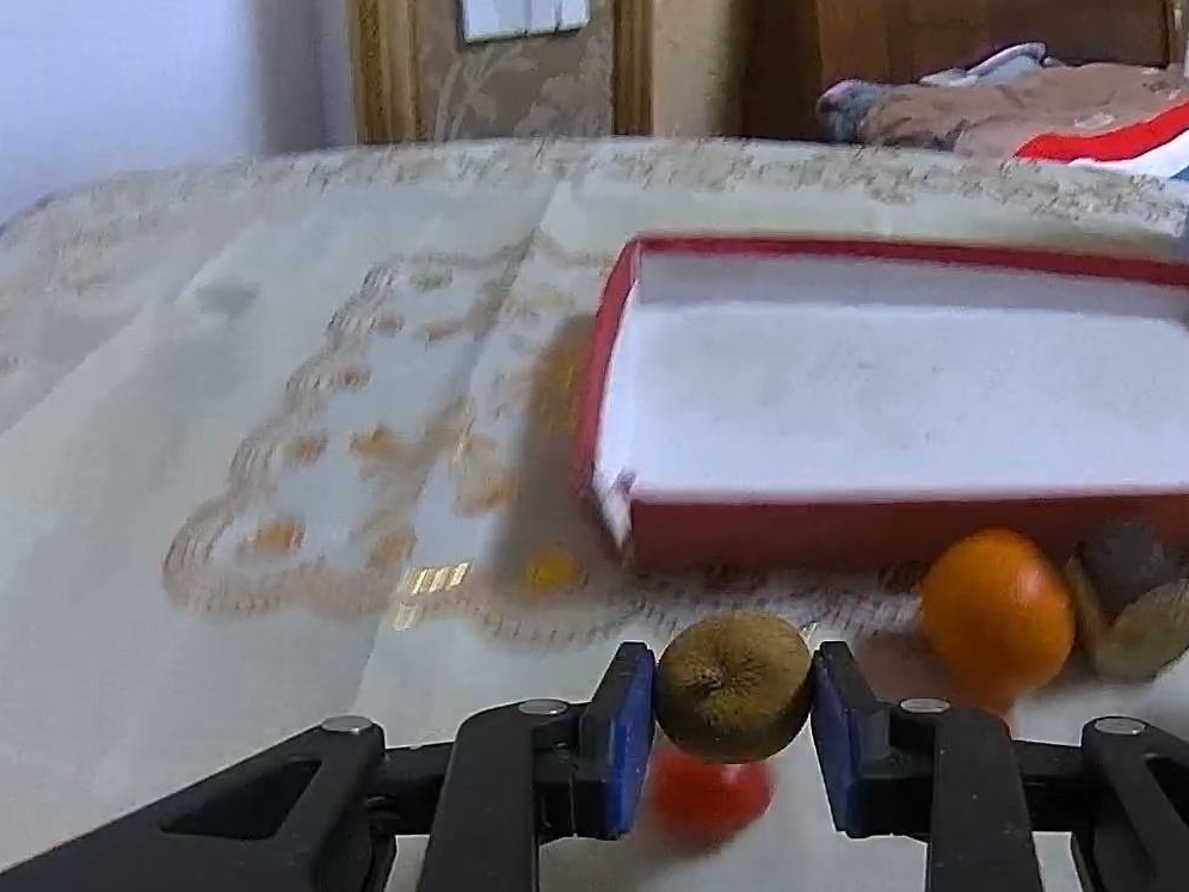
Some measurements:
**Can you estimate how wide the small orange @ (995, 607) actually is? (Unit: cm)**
Best guess: 3.8 centimetres.

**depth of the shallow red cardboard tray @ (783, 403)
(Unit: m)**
Depth: 0.350 metres.

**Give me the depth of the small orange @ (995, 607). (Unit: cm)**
About 21.3 centimetres from the camera.

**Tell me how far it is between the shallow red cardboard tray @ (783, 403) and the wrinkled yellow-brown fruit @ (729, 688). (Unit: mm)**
Just about 220 millimetres.

